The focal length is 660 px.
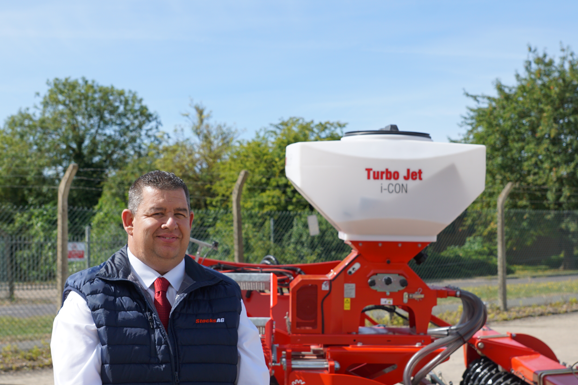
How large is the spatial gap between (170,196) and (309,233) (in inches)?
302

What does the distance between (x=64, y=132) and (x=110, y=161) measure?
3272 millimetres

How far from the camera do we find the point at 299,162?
4.38 meters

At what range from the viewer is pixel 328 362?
4.11 metres

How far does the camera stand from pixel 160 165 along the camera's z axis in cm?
3208

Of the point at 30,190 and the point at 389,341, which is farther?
the point at 30,190

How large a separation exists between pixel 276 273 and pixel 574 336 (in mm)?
6262

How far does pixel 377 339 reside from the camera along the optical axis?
448 cm

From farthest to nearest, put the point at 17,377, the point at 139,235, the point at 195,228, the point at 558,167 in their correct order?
1. the point at 558,167
2. the point at 195,228
3. the point at 17,377
4. the point at 139,235

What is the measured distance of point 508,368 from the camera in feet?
14.8

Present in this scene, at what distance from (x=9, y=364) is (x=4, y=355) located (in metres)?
0.28

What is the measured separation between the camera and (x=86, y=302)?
2.06m

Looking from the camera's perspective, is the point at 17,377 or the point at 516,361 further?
the point at 17,377

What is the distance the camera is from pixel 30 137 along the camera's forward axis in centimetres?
4037

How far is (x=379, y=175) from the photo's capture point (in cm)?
431

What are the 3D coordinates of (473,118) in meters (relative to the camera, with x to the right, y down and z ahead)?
(7.92, -3.18, 28.42)

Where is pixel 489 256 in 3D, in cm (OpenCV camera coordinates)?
(399, 128, 1326)

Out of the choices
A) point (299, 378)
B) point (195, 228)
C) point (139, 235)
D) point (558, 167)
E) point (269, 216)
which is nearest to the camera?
point (139, 235)

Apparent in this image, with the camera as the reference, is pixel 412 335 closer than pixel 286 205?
Yes

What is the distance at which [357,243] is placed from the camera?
4.48 meters

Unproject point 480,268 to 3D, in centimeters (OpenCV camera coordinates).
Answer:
(375, 149, 1303)

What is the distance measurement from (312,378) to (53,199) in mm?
33589

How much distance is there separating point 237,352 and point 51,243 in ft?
30.6
